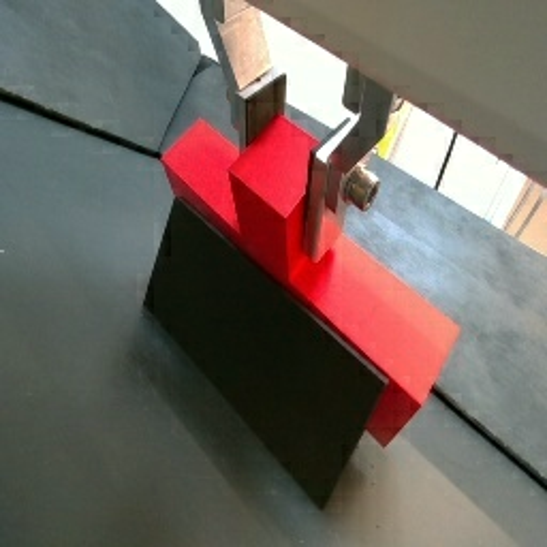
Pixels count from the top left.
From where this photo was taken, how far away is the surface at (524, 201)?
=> The camera is 44.8 centimetres from the surface at (524, 201).
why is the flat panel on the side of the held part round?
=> It isn't round, it's a flat panel with straight edges and corners.
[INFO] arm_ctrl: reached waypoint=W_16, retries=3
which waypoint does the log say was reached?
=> Waypoint W_16
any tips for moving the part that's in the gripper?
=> Keep a firm grip on its upright post and move slowly so the wide base doesn't twist or knock the surface.
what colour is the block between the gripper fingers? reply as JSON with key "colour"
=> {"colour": "red"}
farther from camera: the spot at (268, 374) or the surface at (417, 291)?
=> Farther: the surface at (417, 291)
